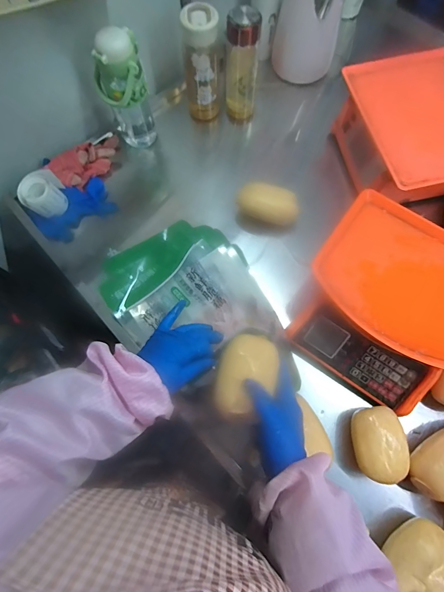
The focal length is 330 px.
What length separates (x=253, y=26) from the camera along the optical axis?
1.911 ft

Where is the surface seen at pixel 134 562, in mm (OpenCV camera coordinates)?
(-58, 177, 216)

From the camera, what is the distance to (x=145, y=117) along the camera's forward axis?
690 mm

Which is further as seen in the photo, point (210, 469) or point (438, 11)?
point (438, 11)

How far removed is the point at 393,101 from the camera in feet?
2.08

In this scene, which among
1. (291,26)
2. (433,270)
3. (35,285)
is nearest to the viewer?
(433,270)

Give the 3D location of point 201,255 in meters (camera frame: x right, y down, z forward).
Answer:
(-0.039, -0.078, 0.627)

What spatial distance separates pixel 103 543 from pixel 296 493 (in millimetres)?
217

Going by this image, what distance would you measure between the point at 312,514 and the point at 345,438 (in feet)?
0.81

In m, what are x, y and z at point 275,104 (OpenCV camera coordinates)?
(0.140, -0.501, 0.853)

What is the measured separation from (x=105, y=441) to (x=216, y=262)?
368 millimetres

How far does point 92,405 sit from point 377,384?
0.43 metres

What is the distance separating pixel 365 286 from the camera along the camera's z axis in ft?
1.69

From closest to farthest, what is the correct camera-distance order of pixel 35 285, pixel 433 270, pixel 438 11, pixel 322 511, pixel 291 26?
pixel 322 511, pixel 433 270, pixel 291 26, pixel 35 285, pixel 438 11

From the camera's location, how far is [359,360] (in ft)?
1.75

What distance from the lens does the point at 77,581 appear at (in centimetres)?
19.0

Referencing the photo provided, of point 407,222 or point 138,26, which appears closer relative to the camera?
point 407,222

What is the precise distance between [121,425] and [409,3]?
1.52 metres

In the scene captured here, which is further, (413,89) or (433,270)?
(413,89)

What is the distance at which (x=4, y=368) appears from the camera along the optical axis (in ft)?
1.98

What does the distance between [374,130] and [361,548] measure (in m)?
0.66

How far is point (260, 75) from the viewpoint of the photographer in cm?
80.5

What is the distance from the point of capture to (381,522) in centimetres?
50.6
